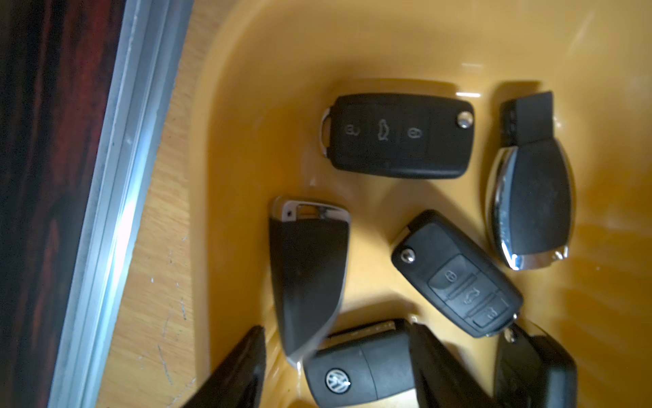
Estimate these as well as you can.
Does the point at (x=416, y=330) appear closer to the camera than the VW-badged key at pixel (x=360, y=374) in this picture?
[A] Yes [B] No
[A] Yes

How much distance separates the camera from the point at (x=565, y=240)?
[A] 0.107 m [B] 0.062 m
[A] 0.107 m

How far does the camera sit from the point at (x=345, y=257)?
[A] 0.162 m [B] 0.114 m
[B] 0.114 m

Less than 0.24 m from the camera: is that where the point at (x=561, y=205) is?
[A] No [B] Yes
[B] Yes

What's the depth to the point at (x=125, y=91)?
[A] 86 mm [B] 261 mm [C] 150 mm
[C] 150 mm

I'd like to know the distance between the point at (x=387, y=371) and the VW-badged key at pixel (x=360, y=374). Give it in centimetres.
1.5 cm

